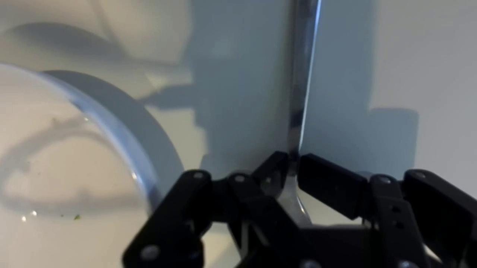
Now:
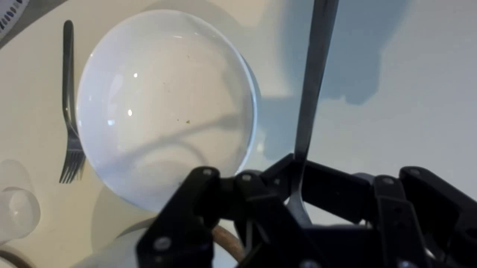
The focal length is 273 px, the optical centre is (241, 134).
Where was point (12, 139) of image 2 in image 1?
out of view
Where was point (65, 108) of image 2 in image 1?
out of view
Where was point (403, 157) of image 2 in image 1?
hidden
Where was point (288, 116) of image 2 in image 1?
hidden
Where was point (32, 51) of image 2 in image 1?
out of view
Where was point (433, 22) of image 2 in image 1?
[425, 16]
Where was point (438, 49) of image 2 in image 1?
[439, 58]
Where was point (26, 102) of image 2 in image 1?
out of view
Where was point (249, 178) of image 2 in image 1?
on the gripper
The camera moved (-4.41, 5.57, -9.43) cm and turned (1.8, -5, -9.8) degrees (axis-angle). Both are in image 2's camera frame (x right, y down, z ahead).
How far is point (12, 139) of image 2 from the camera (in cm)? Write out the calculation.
Match in image 1: out of view, so can't triangulate
Depth by eye ≈ 36.6 cm
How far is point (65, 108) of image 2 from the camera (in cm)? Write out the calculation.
Match in image 1: out of view, so can't triangulate
Depth by eye ≈ 33.8 cm
